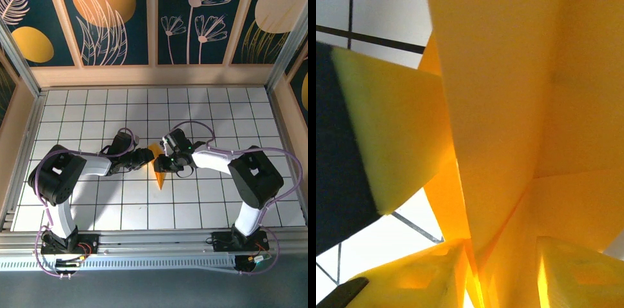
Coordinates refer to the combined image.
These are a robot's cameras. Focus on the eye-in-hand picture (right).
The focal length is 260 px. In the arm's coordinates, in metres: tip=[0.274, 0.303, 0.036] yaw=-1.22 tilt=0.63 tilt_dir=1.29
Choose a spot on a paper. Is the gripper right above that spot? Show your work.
Paper: pixel (547, 97)
Where the gripper would land: (524, 231)
Offset right in the picture ≈ 0.012 m
Offset up in the picture ≈ 0.056 m
Picture right, in the arm's axes = (cos(yaw), sin(yaw)) = (cos(-1.22), sin(-1.22)) = (0.344, -0.939)
Picture up, in the arm's axes = (-sin(yaw), cos(yaw)) = (0.939, 0.344)
Move = offset right × picture right + offset up × picture up = 0.012 × (0.344, -0.939) + 0.056 × (0.939, 0.344) = (0.057, 0.008) m
Goal = tip + move = (0.274, 0.303) + (0.057, 0.008) = (0.331, 0.311) m
Length of the move = √(0.057² + 0.008²) = 0.058 m
Lined up (within 0.02 m)? 0.058 ≥ 0.02, so no
